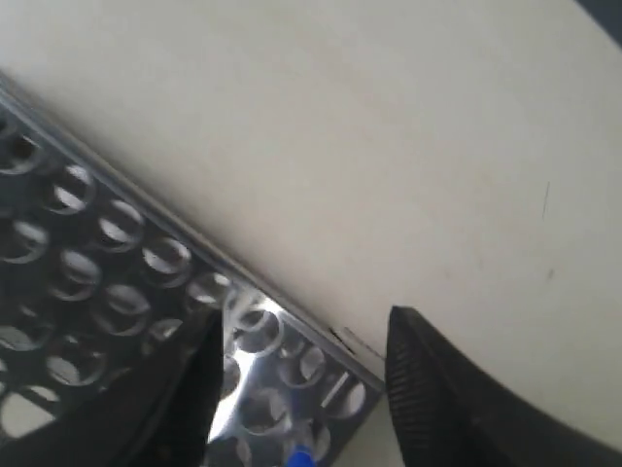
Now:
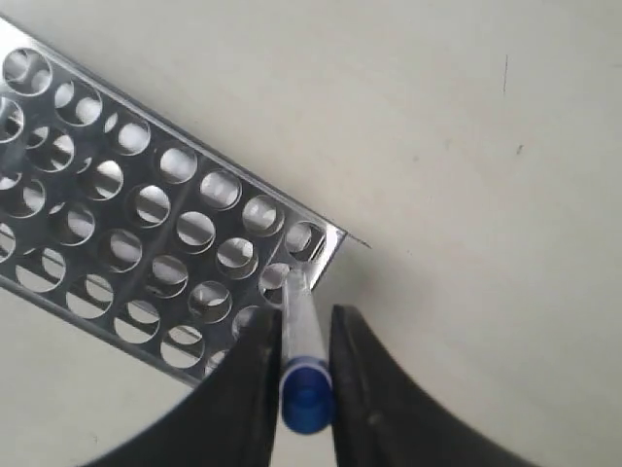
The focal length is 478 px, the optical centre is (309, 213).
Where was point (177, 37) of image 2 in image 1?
[214, 121]
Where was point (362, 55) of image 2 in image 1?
[406, 163]
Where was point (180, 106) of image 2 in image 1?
[207, 195]
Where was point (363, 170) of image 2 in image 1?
[392, 283]
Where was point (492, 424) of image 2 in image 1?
out of view
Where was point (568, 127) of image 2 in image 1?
[598, 260]
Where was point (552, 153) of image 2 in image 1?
[581, 284]
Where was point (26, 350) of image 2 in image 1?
out of view
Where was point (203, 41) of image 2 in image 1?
[242, 128]
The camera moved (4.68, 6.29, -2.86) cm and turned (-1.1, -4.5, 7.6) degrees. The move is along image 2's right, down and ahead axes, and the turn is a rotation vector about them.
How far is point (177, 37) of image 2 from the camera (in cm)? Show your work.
Match in image 1: (214, 121)
Lens distortion: small
Without the rotation = (214, 121) rotated by (1.1, 4.5, -7.6) degrees = (240, 124)
Disparity in y = 124 - 37 = 87 px
Pixels from centre = 124 - 213 = -89 px
Depth = (focal length * move down - pixels from centre * move ahead) / disparity = (478 * 6.29 - (-89) * (-2.86)) / 87 = (3006.62 - 254.54) / 87 = 2752.08 / 87 = 31.6 cm
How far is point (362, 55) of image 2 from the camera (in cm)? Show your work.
Match in image 1: (406, 163)
Lens distortion: small
Without the rotation = (406, 163) rotated by (1.1, 4.5, -7.6) degrees = (438, 138)
Disparity in y = 138 - 55 = 83 px
Pixels from centre = 138 - 213 = -75 px
Depth = (focal length * move down - pixels from centre * move ahead) / disparity = (478 * 6.29 - (-75) * (-2.86)) / 83 = (3006.62 - 214.5) / 83 = 2792.12 / 83 = 33.6 cm
